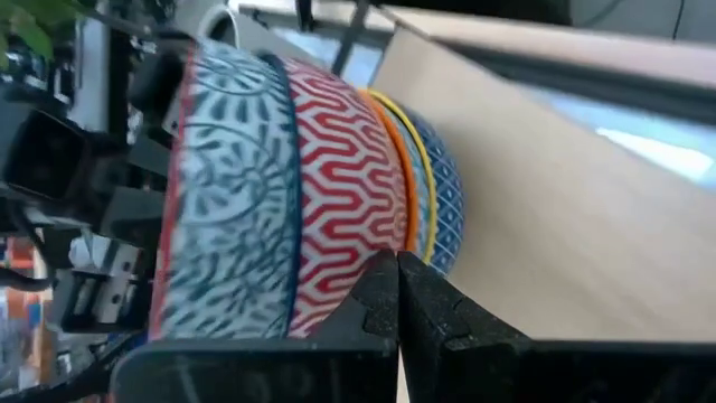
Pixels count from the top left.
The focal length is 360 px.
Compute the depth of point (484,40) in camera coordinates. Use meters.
Close to 0.321 meters.
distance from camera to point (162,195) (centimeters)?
I'd say 20.7 centimeters.
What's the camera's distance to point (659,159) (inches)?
9.3 inches from the camera.
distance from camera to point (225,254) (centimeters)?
It's about 8.6 centimeters away.
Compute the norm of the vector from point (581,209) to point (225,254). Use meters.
Straight line: 0.146 meters.
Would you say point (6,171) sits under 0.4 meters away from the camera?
yes
